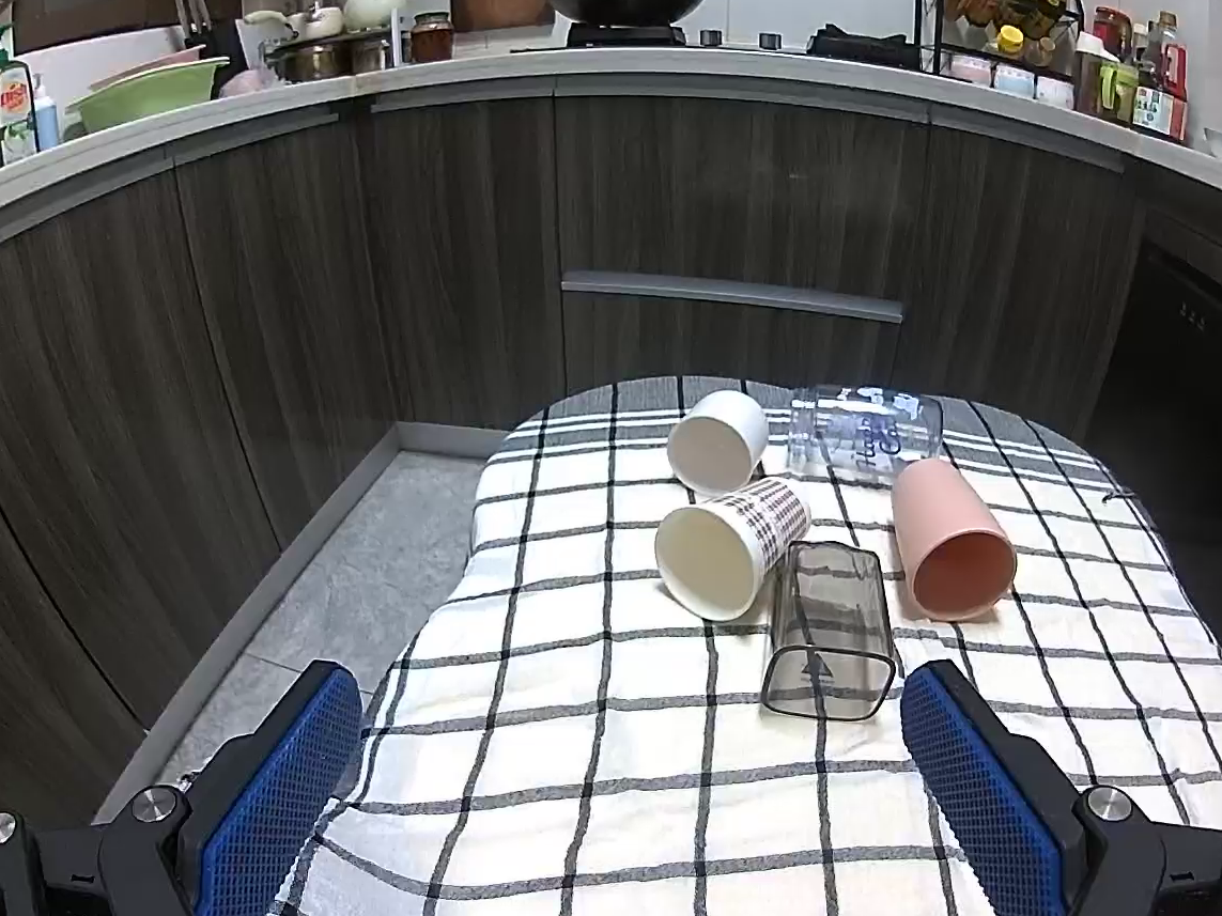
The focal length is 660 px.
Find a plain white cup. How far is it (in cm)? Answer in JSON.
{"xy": [718, 446], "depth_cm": 48.1}
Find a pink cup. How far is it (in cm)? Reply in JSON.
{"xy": [938, 499], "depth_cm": 39.9}
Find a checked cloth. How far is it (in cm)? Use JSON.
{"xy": [593, 895], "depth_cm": 25.1}
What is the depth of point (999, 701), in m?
0.333
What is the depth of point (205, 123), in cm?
64.4
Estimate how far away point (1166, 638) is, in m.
0.355
